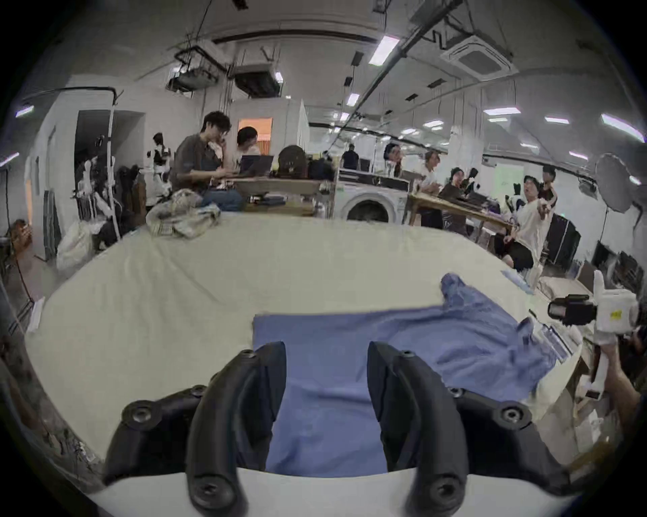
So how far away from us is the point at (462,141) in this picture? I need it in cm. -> It's roughly 438.9 centimeters from the lens.
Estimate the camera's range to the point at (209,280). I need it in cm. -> The depth is 41.5 centimeters.
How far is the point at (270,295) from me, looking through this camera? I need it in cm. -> 40.7 centimeters from the camera.
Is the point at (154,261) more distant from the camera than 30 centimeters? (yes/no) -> Yes.
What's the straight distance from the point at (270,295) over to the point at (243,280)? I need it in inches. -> Estimated: 3.5 inches.
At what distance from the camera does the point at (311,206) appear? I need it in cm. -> The camera is 184.7 centimeters from the point at (311,206).
